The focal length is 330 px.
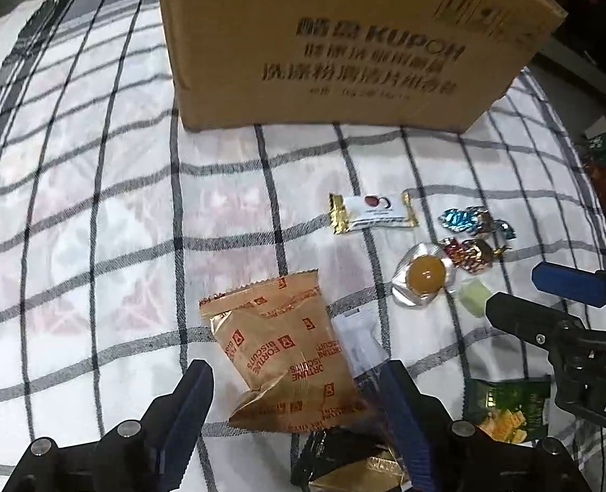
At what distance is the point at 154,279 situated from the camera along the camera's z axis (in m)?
0.173

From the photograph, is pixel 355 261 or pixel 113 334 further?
pixel 355 261

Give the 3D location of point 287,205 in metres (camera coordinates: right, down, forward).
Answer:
(-0.010, -0.026, 0.202)

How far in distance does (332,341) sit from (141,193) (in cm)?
14.9

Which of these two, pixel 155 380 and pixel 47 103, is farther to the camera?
pixel 47 103

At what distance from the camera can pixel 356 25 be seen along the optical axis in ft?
0.466

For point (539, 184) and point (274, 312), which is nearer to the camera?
point (274, 312)

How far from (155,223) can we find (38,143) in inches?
5.84

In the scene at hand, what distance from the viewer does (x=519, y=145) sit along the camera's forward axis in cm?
27.0

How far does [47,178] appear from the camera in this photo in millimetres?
185

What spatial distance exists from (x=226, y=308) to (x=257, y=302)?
0.016m

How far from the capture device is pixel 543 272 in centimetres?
16.0

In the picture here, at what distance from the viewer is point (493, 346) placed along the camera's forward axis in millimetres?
191

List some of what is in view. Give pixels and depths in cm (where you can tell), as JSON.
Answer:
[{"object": "cardboard box", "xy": [343, 25], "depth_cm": 14.2}, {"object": "gold biscuit packet", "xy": [285, 352], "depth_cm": 13.9}, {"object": "clear sachet", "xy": [362, 341]}, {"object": "pale green candy", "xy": [473, 296], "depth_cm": 19.3}, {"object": "black-and-gold packet", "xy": [348, 463], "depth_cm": 14.4}]

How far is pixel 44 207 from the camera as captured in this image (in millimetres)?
177

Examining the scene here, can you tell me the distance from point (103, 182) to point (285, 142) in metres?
0.130

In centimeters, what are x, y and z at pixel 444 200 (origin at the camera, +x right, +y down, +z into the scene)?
(10.4, -3.5, 22.4)

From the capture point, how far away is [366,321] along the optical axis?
7.00 inches
